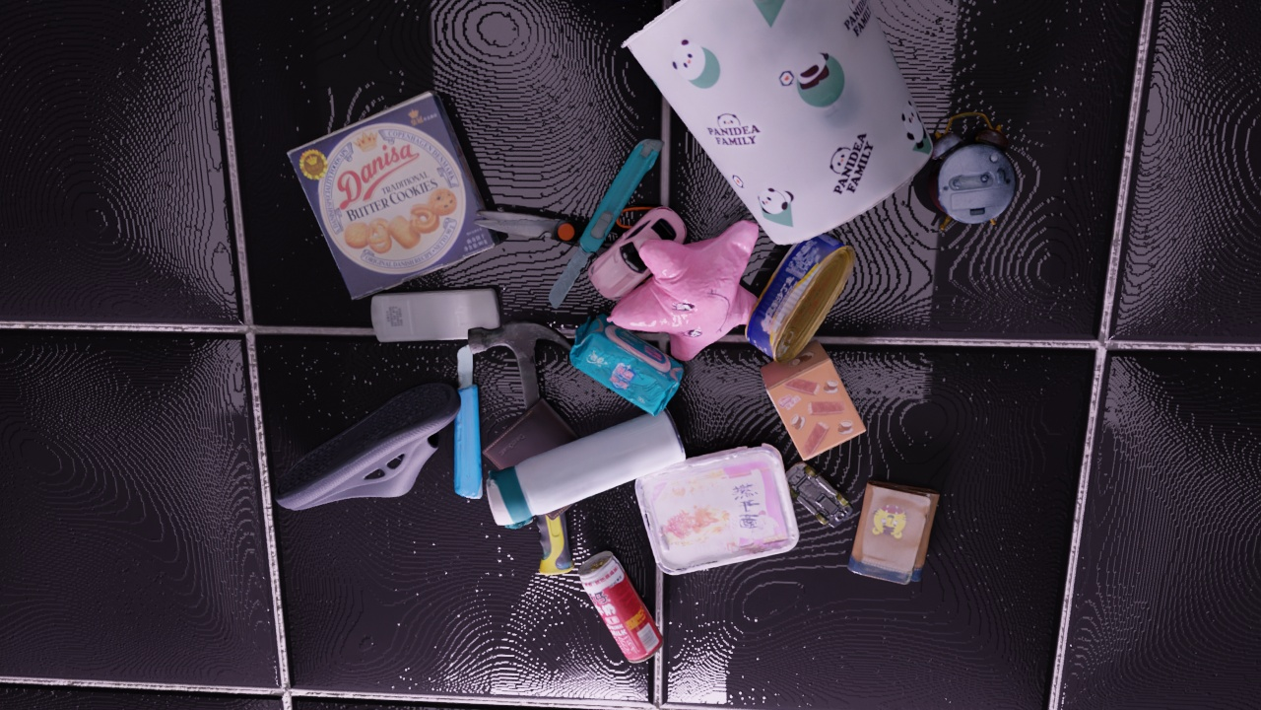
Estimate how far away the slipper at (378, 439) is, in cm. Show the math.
Opposite edges: (280, 506), (457, 390)
Real size parallel to the image plane ≈ 25.1 cm
Apparent size = √((457 - 280)² + (506 - 390)²) = 212 px
Focal length ≈ 900 px
Distance = focal length × real size / apparent size = 900 × 25.1 / 212 = 106.6 cm
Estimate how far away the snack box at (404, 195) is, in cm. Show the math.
Opposite edges: (362, 120), (428, 274)
Real size parallel to the image plane ≈ 18.9 cm
Apparent size = √((428 - 362)² + (274 - 120)²) = 168 px
Distance = focal length × real size / apparent size = 900 × 18.9 / 168 = 101.2 cm
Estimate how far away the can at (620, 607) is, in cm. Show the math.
Opposite edges: (590, 557), (650, 657)
Real size parallel to the image plane ≈ 14.5 cm
Apparent size = √((650 - 590)² + (657 - 557)²) = 117 px
Distance = focal length × real size / apparent size = 900 × 14.5 / 117 = 111.5 cm
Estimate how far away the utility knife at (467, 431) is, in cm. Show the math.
Opposite edges: (468, 346), (467, 498)
Real size parallel to the image plane ≈ 18.4 cm
Apparent size = √((468 - 467)² + (498 - 346)²) = 152 px
Distance = focal length × real size / apparent size = 900 × 18.4 / 152 = 108.9 cm
